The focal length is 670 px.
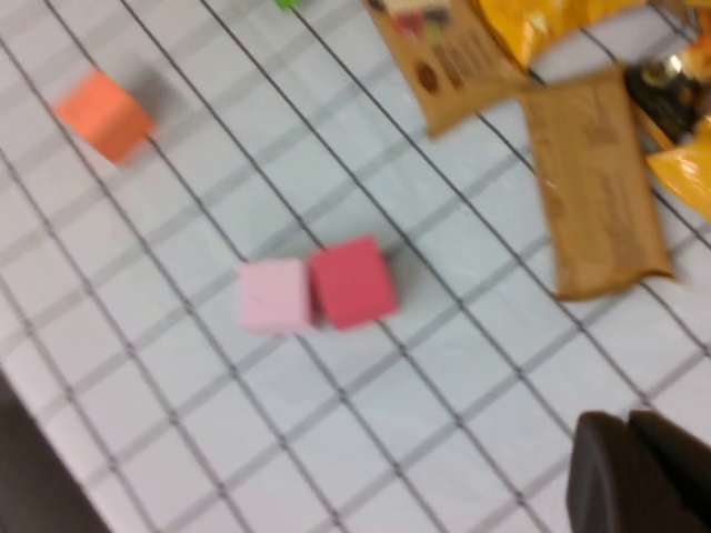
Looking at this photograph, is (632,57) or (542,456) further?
(632,57)

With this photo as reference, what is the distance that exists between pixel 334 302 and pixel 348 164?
0.321 feet

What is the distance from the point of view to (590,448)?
0.107 metres

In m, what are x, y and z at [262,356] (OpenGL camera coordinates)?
(-0.050, -0.043, -0.377)

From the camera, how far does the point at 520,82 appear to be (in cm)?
38.6

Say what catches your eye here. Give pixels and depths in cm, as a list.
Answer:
- pink block (271, 297): 34.4 cm

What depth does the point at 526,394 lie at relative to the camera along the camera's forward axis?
0.356 metres

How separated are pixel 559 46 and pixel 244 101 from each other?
189 millimetres

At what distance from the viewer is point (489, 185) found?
0.386 metres

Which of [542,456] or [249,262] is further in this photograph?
[249,262]

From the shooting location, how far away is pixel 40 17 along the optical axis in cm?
44.3

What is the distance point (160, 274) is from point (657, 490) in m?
0.343

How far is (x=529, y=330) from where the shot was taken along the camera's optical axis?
364mm

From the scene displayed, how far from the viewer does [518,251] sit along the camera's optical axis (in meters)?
0.375

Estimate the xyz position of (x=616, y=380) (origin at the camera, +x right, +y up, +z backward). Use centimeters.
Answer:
(13.8, -5.2, -35.4)

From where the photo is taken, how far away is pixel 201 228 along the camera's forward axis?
0.397m

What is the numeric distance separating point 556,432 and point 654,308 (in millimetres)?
86

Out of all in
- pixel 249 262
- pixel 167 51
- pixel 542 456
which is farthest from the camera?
pixel 167 51
